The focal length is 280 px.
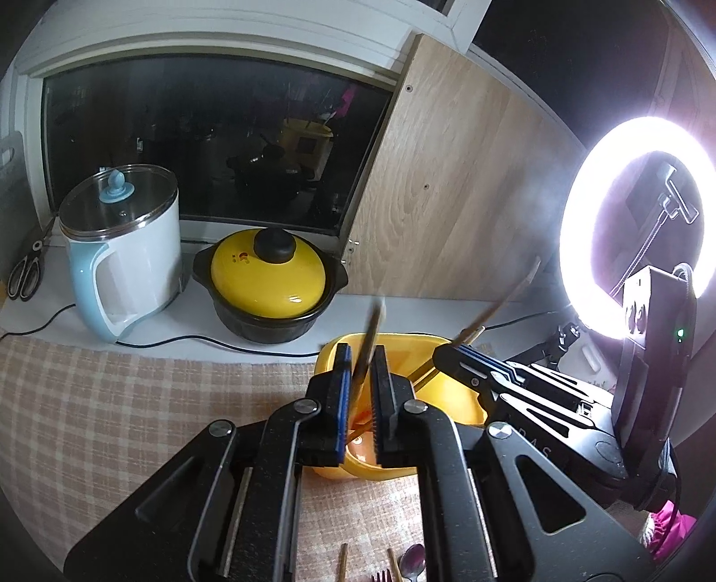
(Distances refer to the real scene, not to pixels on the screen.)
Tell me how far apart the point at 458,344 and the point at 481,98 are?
1.143 feet

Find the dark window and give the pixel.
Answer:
(202,139)

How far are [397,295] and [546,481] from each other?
46.1cm

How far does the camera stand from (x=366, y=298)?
0.47 meters

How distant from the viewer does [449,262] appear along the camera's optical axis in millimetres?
488

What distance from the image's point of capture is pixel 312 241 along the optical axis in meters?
0.50

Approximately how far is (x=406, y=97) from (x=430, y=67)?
56 millimetres

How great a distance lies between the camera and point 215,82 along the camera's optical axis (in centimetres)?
27.3

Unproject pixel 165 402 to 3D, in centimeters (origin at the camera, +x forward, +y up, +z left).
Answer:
(22.7, -13.1, 21.3)

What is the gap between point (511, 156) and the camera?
37.5 cm

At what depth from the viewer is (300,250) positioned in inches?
13.40

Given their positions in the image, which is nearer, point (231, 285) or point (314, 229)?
point (231, 285)

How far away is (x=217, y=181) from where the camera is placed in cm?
39.2

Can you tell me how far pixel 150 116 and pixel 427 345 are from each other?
1.605ft

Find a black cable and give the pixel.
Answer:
[182,338]

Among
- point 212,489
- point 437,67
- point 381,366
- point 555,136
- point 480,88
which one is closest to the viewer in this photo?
point 212,489

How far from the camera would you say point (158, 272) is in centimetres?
26.5

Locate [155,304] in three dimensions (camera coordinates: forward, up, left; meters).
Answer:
(0.281, -0.027, 0.260)
